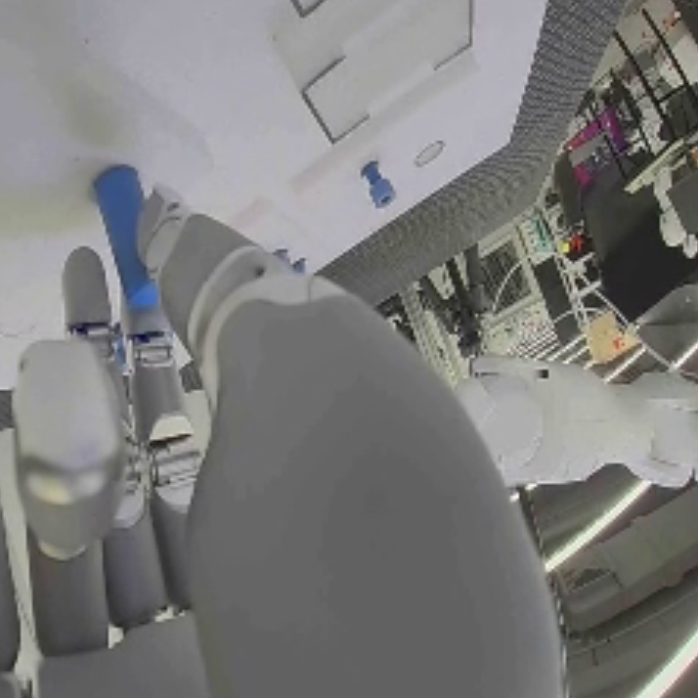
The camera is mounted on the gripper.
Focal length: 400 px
Input: How far does the small blue peg @ [121, 227] lie from the point of view of this shot?
[a] 70.5 cm
[b] 37.6 cm
[c] 10.7 cm
[d] 20.1 cm
Output: [c]
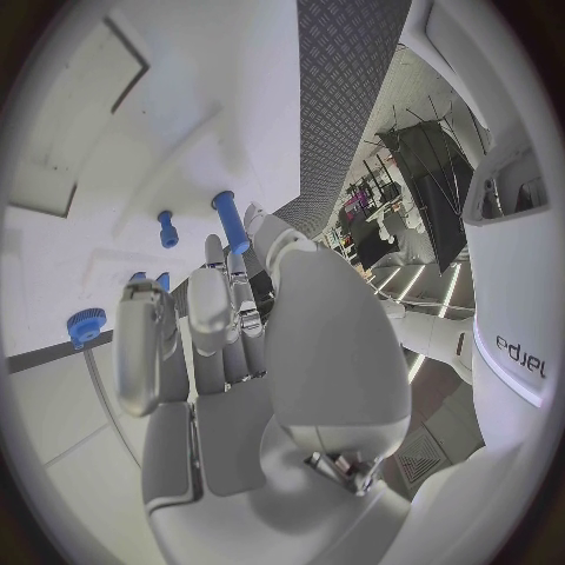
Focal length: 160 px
Input: How far does the smaller peg @ [168, 230] lie from the point of view of this shot?
[a] 30.8 cm
[b] 5.4 cm
[c] 9.6 cm
[d] 17.2 cm
Output: [c]
